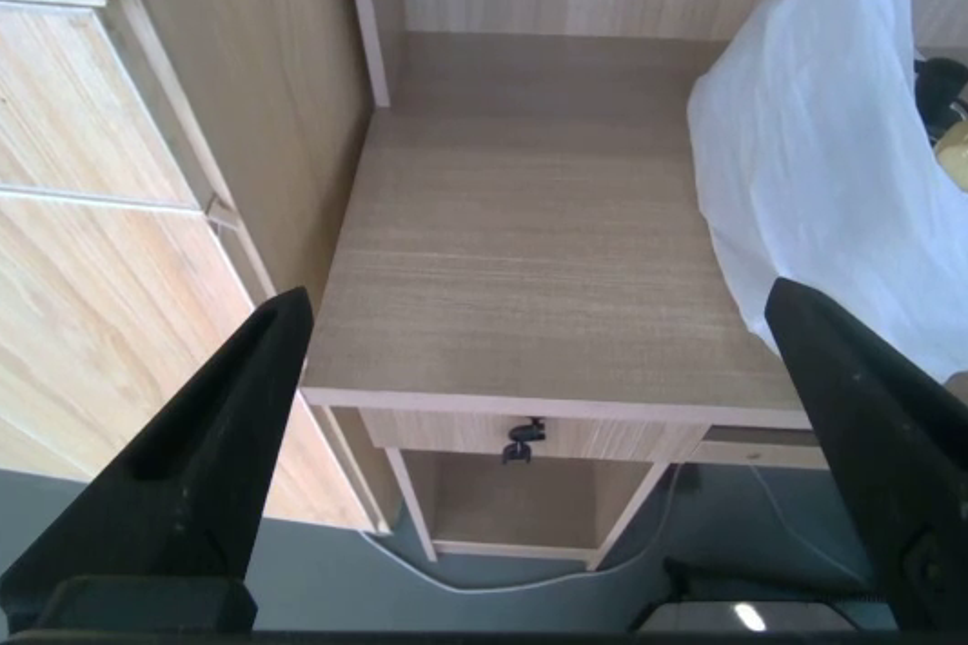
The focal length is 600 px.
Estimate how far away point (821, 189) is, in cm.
38.5
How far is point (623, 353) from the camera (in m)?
0.436
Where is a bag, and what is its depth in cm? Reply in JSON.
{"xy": [845, 191], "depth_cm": 37.3}
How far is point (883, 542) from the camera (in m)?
0.093
